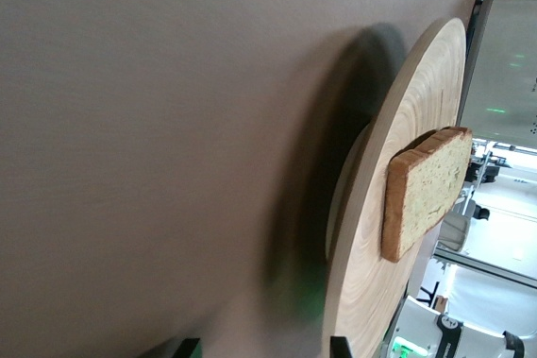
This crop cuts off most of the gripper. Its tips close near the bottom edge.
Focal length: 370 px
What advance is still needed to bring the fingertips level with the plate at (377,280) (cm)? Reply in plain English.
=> Moving straight along its axis, the tool tip reaches the level of the plate at (377,280) after 15.0 cm.
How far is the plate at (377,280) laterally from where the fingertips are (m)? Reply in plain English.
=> The lateral move that lines the hand up with the plate at (377,280) is 0.085 m to the right.
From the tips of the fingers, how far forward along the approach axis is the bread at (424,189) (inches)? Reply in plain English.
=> To be level with the bread at (424,189), the gripper must still advance 4.3 in.
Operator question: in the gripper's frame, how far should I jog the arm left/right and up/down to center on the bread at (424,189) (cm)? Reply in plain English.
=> The in-plane displacement from the gripper axis to the bread at (424,189) amounts to 10.8 cm to the right and 7.3 cm up.
